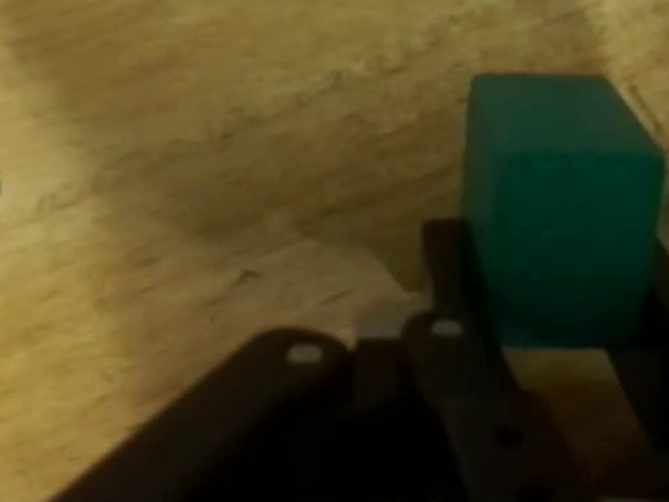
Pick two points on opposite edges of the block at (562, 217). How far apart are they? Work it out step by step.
Physical size ≈ 4.5 cm
Opposite edges: (557, 347), (568, 75)
Apparent size = sqrt((568 - 557)^2 + (347 - 75)^2) = 272 px
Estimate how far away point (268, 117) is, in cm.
16.6
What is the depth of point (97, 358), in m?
0.180
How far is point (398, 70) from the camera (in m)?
0.165
